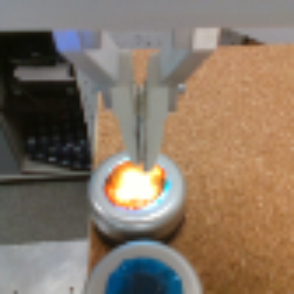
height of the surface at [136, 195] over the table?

1.5 inches

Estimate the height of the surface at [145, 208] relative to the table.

1.5 inches

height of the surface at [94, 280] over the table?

1.5 inches

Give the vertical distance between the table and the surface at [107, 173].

1.5 inches

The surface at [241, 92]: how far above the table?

0.0 inches

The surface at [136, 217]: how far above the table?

1.4 inches

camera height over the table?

9.5 inches

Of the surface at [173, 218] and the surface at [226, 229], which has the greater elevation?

the surface at [173, 218]

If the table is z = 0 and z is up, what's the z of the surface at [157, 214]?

1.4 inches

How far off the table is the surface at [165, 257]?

1.4 inches

